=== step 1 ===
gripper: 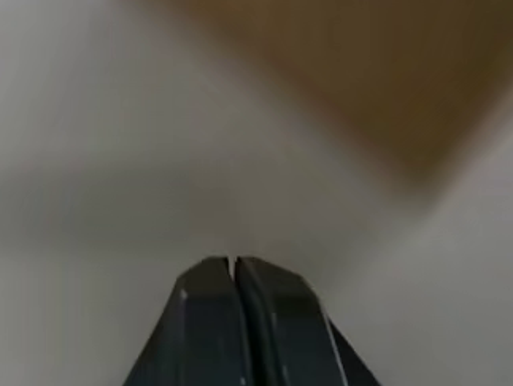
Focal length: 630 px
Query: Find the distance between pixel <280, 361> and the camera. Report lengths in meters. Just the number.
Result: 0.065
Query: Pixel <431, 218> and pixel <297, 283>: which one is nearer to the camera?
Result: pixel <297, 283>
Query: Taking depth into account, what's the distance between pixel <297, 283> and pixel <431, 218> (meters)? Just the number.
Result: 0.052
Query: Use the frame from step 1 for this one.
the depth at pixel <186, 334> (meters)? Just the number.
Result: 0.068
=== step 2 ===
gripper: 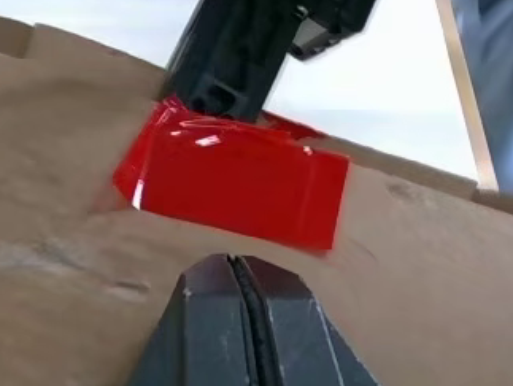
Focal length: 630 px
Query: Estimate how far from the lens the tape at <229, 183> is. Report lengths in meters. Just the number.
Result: 0.126
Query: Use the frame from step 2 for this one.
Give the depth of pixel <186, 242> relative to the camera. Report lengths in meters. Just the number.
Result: 0.113
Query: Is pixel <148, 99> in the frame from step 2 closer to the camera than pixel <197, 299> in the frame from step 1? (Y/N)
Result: N
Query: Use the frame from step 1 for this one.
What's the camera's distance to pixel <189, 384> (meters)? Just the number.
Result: 0.062
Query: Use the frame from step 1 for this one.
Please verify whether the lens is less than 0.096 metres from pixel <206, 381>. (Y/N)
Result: Y
